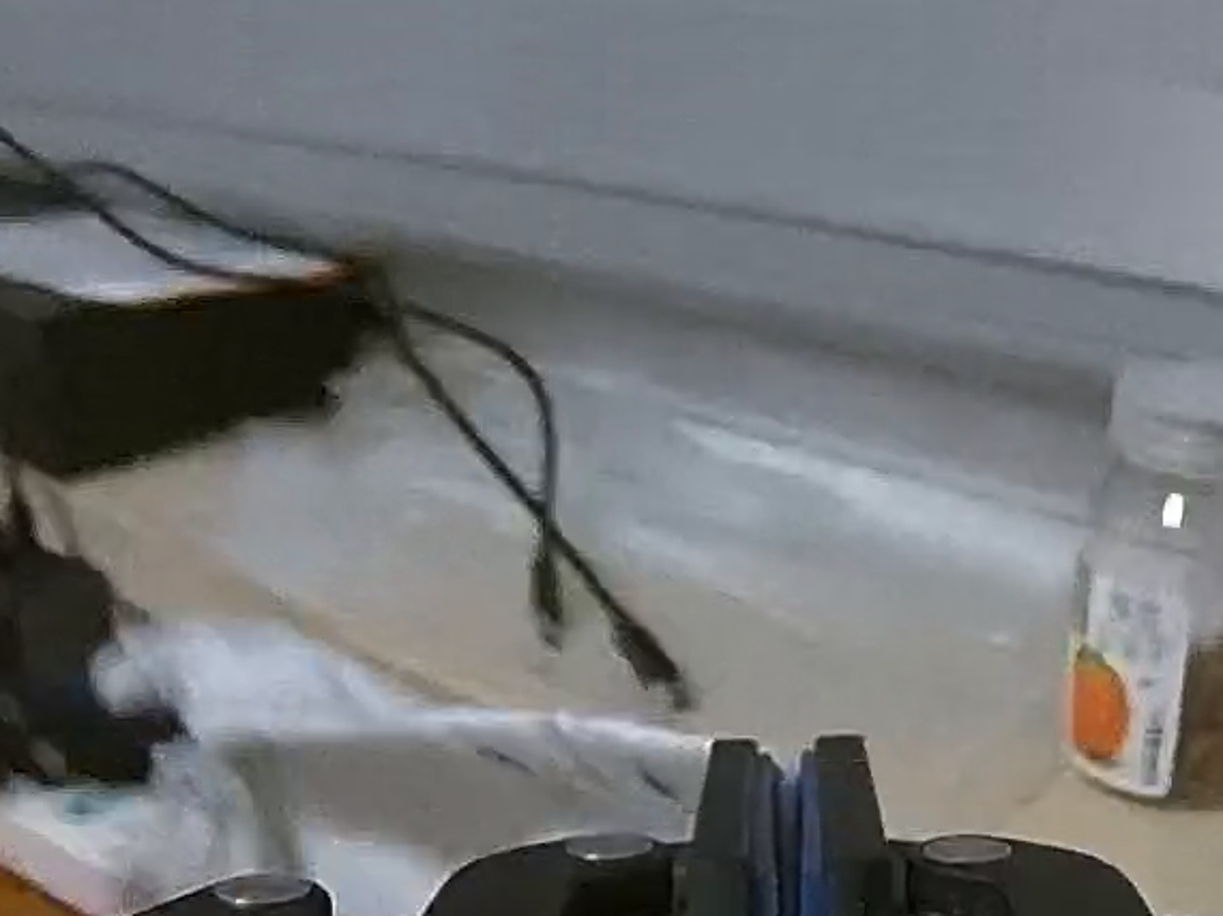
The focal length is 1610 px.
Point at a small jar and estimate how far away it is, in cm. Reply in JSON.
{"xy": [1185, 580], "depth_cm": 29.5}
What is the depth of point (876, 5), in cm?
35.1
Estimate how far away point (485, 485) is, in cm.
43.1
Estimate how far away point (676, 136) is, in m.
0.395
